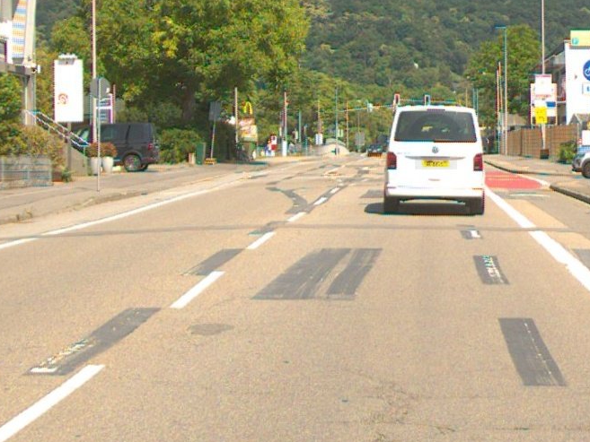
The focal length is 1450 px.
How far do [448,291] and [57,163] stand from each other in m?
36.6

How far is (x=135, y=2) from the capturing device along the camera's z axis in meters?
75.4

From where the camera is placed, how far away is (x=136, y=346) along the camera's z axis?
10.8m

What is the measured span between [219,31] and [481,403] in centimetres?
6618

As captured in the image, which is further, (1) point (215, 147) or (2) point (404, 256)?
(1) point (215, 147)

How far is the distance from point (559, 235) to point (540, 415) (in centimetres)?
1405

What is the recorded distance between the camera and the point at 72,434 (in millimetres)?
7704

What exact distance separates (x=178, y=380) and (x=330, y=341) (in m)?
2.00

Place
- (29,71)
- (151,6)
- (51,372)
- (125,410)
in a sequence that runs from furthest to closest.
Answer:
(151,6)
(29,71)
(51,372)
(125,410)

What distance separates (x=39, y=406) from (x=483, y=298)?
6034 mm

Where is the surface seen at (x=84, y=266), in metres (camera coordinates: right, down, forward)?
(-2.42, 0.49, 17.29)

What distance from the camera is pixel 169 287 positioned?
48.1 feet

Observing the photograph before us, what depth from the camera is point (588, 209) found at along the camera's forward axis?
29.7 metres

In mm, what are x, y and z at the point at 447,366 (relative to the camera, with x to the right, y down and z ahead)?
(1023, 932, 9743)

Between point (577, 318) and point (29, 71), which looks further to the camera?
point (29, 71)

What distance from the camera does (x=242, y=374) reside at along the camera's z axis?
945 centimetres

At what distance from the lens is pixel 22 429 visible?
7.93m

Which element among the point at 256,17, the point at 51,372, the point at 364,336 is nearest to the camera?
the point at 51,372

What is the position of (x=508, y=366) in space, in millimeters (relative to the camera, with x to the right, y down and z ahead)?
(1441, 936, 9752)

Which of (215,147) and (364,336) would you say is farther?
(215,147)

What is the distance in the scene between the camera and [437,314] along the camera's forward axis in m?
12.7

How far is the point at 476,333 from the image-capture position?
11267 mm

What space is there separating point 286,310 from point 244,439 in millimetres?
5430
